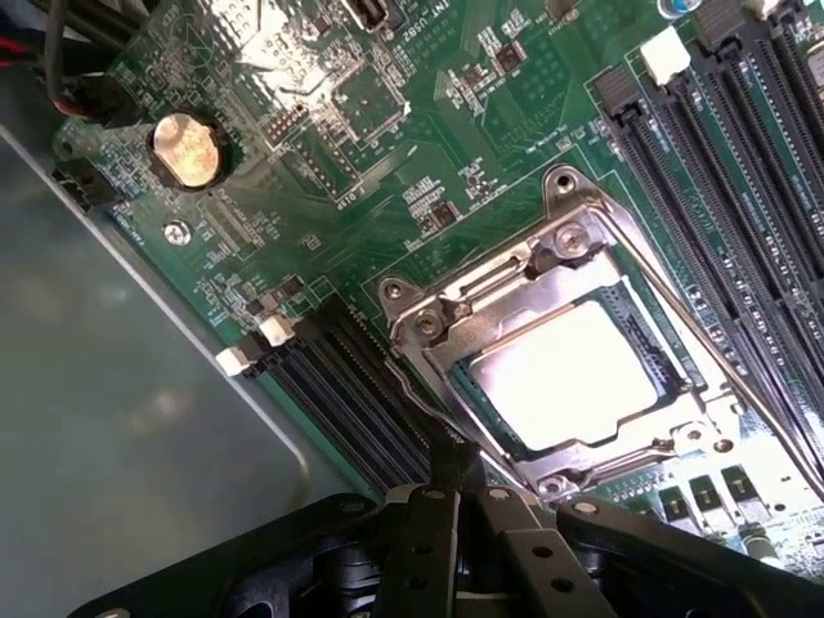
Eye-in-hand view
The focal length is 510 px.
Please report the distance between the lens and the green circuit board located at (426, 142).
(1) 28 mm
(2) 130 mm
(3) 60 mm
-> 2
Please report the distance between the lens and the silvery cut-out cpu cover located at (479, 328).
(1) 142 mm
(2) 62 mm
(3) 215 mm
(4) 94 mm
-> 1
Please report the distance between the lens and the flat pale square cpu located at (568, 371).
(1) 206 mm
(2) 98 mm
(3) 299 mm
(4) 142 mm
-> 4
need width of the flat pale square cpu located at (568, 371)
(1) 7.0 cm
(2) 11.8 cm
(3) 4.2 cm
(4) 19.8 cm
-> 3
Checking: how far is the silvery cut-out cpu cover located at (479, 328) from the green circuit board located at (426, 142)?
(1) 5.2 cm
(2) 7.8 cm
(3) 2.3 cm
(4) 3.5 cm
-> 1
